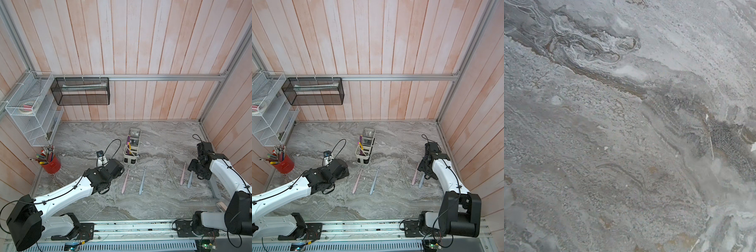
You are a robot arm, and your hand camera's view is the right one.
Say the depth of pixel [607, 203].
221 mm.

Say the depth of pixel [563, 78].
269 mm.

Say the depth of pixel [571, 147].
243 mm.

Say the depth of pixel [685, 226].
202 mm.

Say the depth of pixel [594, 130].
246 mm.

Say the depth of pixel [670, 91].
250 mm.

